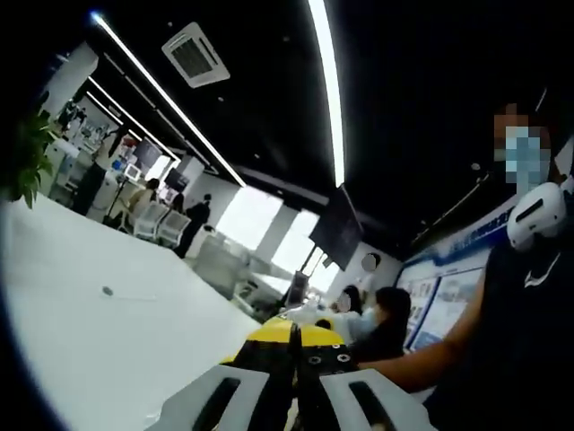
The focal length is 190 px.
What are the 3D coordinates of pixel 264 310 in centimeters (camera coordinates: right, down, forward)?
(-39.7, 92.4, 217.0)

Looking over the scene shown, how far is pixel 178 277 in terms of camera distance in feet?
2.68

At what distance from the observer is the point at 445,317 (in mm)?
1355

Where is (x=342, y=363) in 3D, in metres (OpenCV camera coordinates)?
(0.019, 0.054, 0.064)

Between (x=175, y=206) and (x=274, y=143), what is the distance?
213.6 centimetres

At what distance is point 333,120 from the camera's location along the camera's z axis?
1.65 m

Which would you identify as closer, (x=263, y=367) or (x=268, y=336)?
(x=263, y=367)

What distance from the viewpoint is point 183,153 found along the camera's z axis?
5362 mm

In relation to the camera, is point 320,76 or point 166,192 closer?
point 320,76

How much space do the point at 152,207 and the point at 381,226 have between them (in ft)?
14.18

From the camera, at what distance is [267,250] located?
5036 mm

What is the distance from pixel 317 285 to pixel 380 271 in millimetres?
1547

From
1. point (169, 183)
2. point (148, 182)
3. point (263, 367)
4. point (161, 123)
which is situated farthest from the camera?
point (161, 123)

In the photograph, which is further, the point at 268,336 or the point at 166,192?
the point at 166,192

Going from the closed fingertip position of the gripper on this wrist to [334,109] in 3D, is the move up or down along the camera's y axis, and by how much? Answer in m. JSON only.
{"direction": "up", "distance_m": 1.236}

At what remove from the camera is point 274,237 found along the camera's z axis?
513.5 cm

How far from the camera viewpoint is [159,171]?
15.782 ft

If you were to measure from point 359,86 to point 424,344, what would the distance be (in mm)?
2761

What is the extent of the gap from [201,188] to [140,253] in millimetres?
5850

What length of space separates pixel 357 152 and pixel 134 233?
3.32 m

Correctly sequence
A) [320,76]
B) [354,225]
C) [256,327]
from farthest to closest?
[320,76], [354,225], [256,327]

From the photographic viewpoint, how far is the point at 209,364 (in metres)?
0.39

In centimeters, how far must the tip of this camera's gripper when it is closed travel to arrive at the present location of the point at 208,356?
48.6

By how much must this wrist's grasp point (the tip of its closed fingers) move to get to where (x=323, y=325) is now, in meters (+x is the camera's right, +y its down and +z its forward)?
(0.036, 0.065, 0.097)

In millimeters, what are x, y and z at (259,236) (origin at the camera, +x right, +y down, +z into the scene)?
(-1022, 64, 5184)

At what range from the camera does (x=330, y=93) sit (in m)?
1.33

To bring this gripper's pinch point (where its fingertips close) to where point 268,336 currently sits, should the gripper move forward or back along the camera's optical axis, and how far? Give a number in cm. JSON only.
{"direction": "back", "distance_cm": 3.4}
